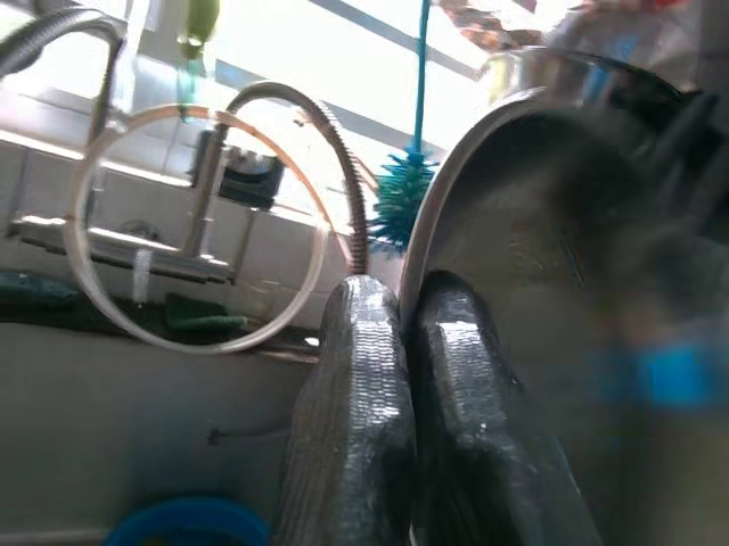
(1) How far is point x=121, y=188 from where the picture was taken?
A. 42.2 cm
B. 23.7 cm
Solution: A. 42.2 cm
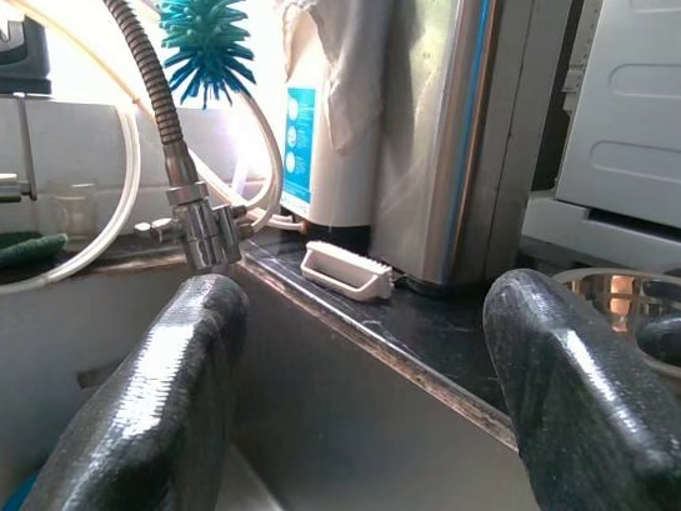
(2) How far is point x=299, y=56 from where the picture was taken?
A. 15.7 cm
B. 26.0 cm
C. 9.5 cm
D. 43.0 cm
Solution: D. 43.0 cm
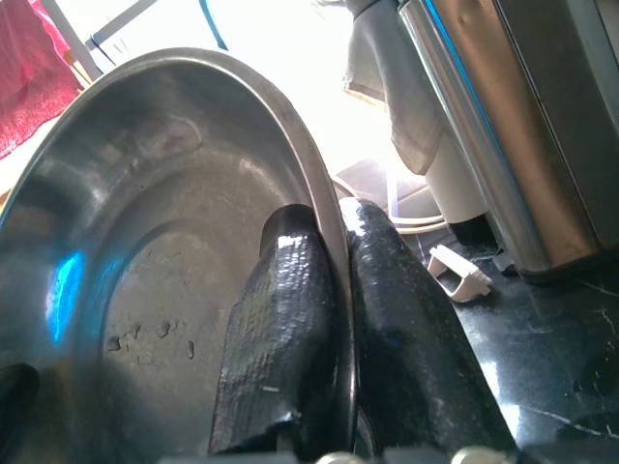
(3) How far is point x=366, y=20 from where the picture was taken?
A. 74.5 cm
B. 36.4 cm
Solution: B. 36.4 cm
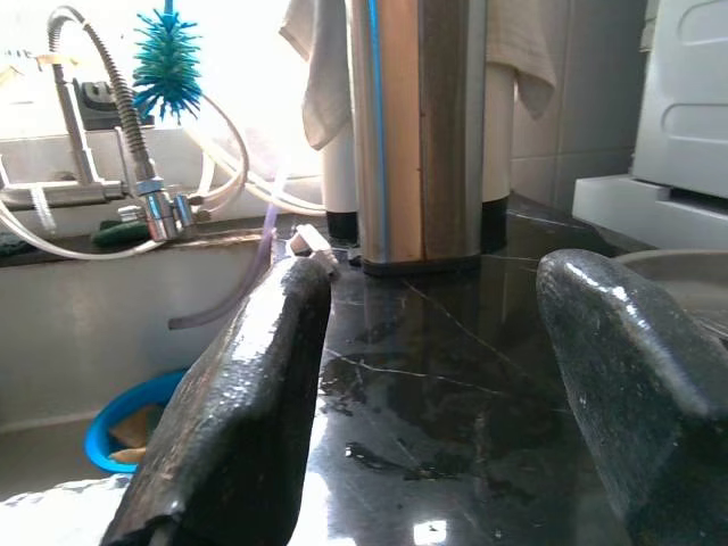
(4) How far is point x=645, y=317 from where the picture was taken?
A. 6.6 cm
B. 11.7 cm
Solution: A. 6.6 cm
